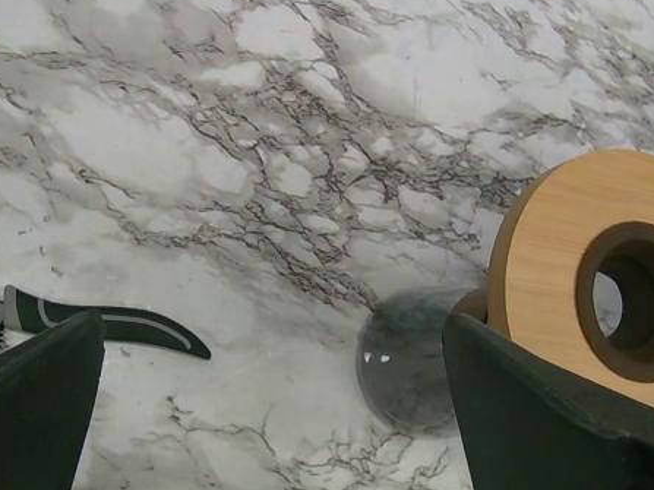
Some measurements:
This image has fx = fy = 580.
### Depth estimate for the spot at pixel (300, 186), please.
Roughly 351mm.

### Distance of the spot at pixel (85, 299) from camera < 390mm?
Yep.

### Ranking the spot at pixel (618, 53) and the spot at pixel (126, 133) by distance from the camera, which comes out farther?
The spot at pixel (618, 53).

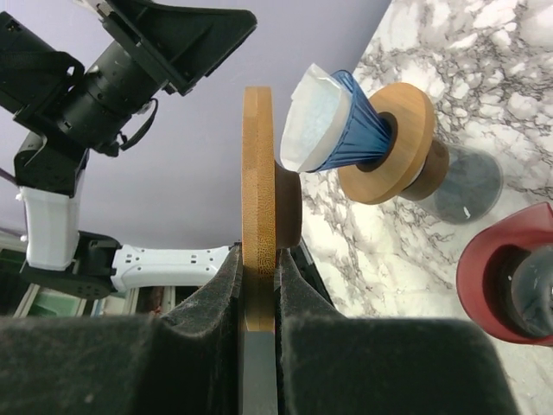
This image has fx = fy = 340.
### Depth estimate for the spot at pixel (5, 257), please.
Roughly 2387mm.

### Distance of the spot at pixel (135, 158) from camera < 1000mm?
Yep.

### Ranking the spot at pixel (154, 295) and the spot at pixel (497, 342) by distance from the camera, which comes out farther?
The spot at pixel (154, 295).

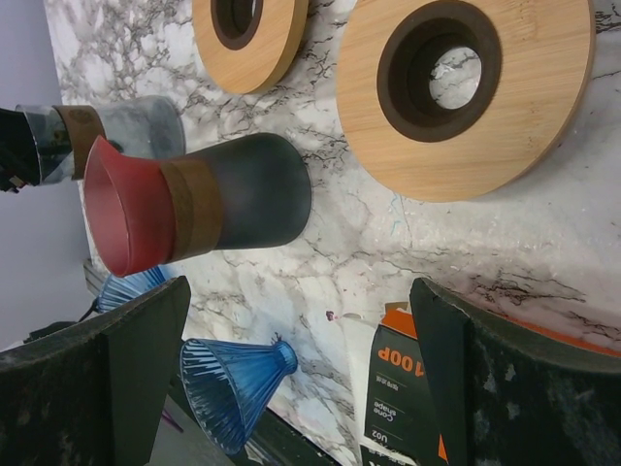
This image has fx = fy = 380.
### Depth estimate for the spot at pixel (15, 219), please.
Roughly 716mm.

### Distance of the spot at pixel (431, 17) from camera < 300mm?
Yep.

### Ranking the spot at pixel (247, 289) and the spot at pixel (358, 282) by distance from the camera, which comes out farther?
The spot at pixel (247, 289).

